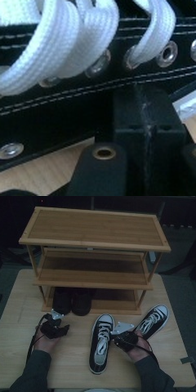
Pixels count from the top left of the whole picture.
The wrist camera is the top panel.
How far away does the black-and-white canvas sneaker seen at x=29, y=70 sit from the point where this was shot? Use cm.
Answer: ~6.9 centimetres
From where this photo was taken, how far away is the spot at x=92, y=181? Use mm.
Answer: ~63 millimetres
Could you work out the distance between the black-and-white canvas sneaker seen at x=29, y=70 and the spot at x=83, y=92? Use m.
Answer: ~0.024 metres
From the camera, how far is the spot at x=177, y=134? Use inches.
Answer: ~3.0 inches
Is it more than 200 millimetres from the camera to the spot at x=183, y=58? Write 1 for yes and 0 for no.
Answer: 0
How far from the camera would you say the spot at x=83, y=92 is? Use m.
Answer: ~0.089 metres
